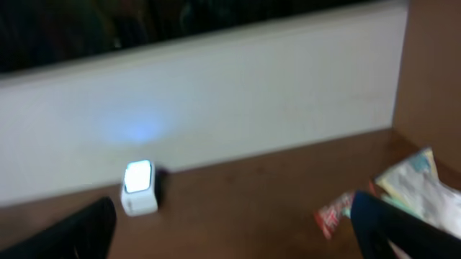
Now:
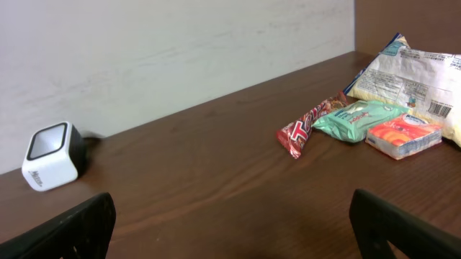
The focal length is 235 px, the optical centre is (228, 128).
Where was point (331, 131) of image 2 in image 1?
hidden
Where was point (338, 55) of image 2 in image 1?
[375, 129]
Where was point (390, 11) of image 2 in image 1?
[427, 111]
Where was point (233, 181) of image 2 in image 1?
[278, 247]
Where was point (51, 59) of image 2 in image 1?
[147, 114]
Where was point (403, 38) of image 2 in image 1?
[430, 153]
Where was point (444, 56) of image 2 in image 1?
[453, 196]
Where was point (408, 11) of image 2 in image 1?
[442, 118]
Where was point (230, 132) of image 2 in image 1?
[276, 196]
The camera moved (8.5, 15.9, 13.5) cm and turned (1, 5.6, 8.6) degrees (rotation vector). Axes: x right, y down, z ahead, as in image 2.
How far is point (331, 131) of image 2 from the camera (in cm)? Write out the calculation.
In image 1: hidden, so can't triangulate
Estimated depth ≈ 36.2 cm
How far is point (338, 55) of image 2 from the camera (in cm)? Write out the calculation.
In image 1: (375, 129)
Lens distortion: small
With the camera's turn undone = (375, 129) rotated by (-1, -5.6, -8.6) degrees = (344, 114)
Disparity in y = 114 − 55 = 59 px
Pixels from centre = 114 − 128 = -14 px
Depth = (focal length × move down − pixels from centre × move ahead) / disparity = (235 × 15.9 − (-14) × 13.5) / 59 = (3736.5 − (-189)) / 59 = 3925.5 / 59 = 66.5 cm
